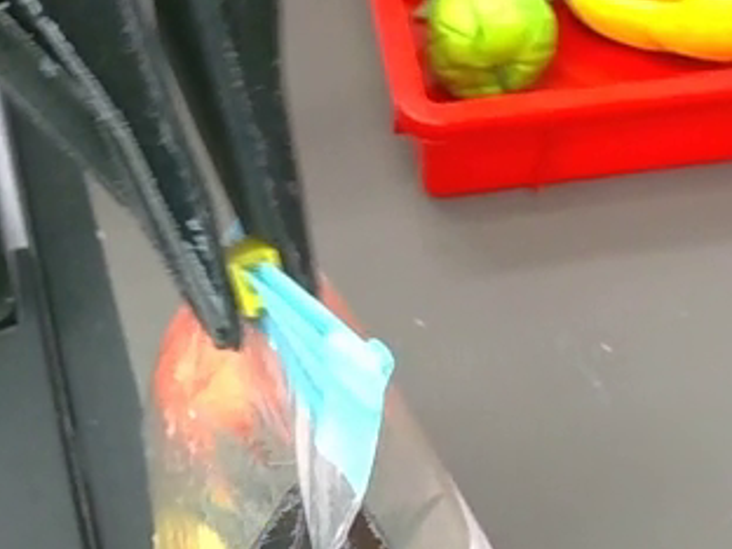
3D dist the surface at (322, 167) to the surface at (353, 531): 418 millimeters
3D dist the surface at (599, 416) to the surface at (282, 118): 329 millimeters
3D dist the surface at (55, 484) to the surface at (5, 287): 113 millimeters
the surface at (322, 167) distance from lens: 523 millimeters
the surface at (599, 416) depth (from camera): 435 millimeters
